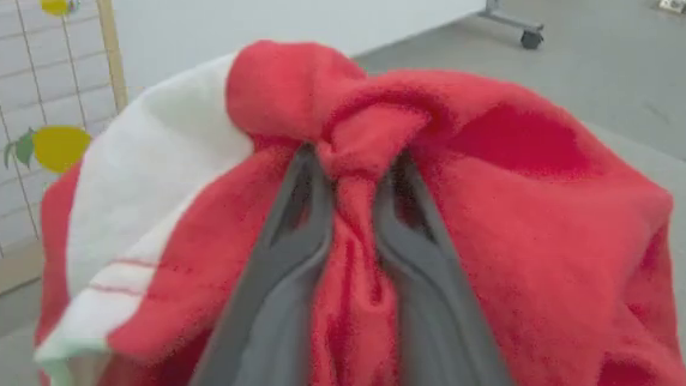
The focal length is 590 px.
The actual distance between the spot at pixel 683,113 and the spot at pixel 89,91 is close to 132.3 centimeters.
Of the spot at pixel 168,6 and the spot at pixel 673,101, the one with the larger depth is the spot at pixel 673,101.
Comparing how far the spot at pixel 2,112 and the spot at pixel 683,113 are from the camera, the farther is the spot at pixel 683,113.
Of the two, the spot at pixel 89,91 and the spot at pixel 222,1, the farther is the spot at pixel 222,1.
